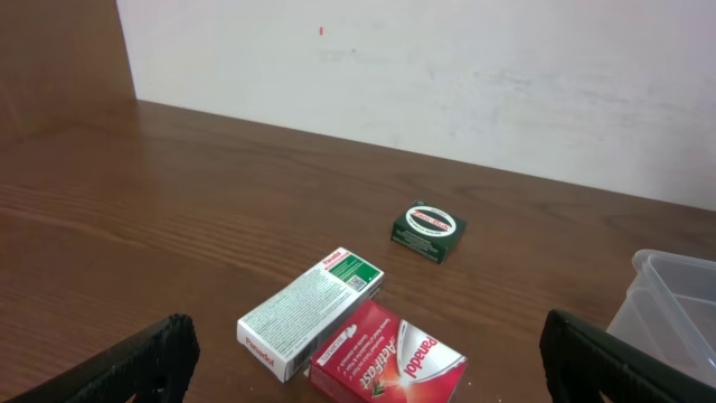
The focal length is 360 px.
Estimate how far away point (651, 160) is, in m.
0.54
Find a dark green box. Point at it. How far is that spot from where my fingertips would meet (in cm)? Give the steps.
Where the fingertips would meet: at (357, 331), depth: about 9.5 cm
Dark green box: at (429, 230), depth: about 38.5 cm
Ahead = object depth - fingertip depth = 38.5 - 9.5 = 29.0 cm
Right of the fingertips: about 7.3 cm
Down from the fingertips: about -0.5 cm
Straight-line distance = sqrt(ahead^2 + right^2 + down^2) = sqrt(29.0^2 + 7.3^2 + (-0.5)^2) = 29.9 cm
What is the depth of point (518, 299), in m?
0.35
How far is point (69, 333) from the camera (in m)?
0.27
